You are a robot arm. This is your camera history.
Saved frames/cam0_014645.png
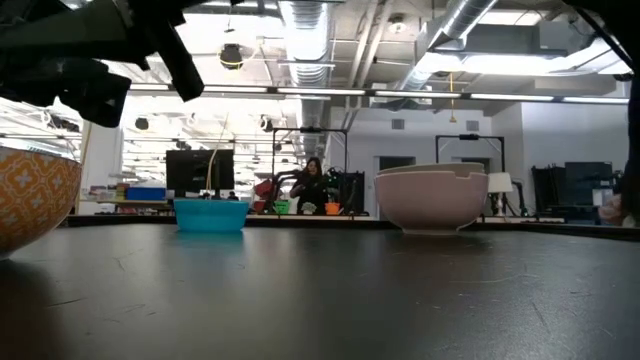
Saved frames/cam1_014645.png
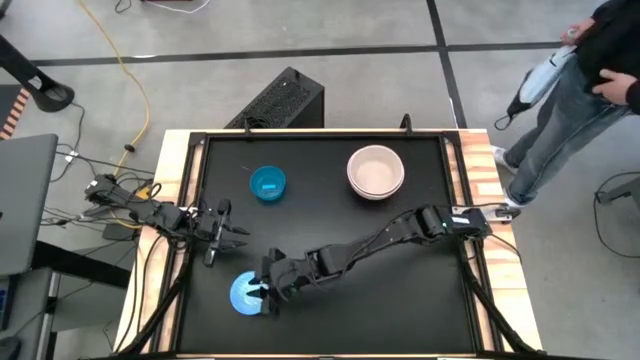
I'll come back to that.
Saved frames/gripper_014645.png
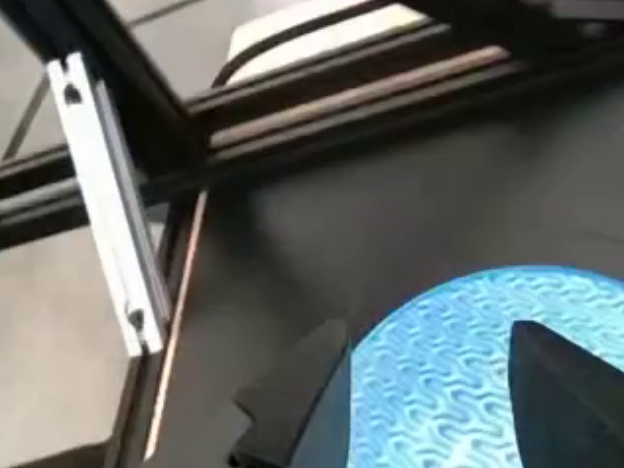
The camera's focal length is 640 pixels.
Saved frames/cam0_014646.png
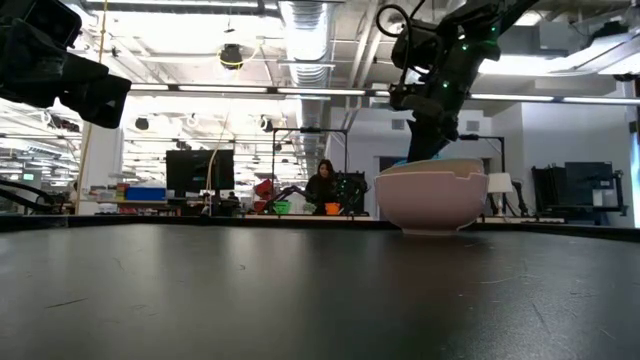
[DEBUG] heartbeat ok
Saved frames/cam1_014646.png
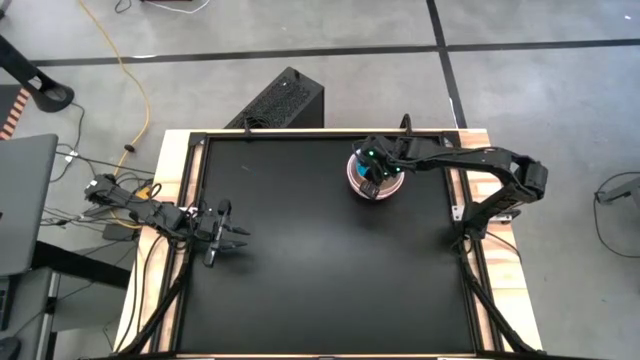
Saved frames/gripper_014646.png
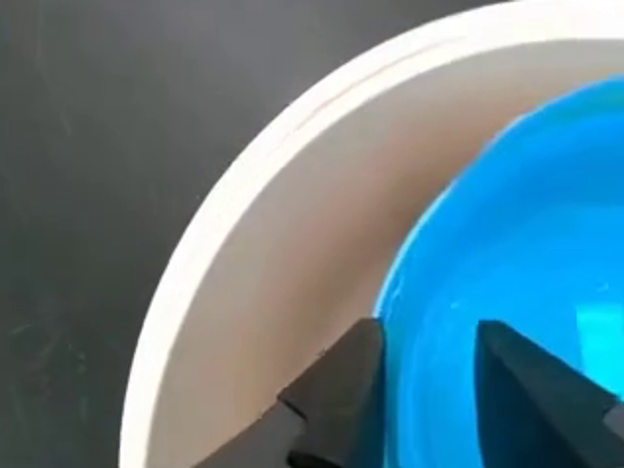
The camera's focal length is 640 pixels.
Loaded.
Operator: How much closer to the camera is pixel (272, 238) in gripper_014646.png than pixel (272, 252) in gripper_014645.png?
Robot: 0.226 m
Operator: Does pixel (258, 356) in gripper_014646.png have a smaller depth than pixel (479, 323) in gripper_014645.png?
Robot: yep
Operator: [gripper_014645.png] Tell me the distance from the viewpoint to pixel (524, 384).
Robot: around 0.090 m
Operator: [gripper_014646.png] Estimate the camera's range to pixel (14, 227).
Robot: around 0.210 m
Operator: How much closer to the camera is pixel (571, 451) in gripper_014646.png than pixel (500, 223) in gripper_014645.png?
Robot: 0.246 m
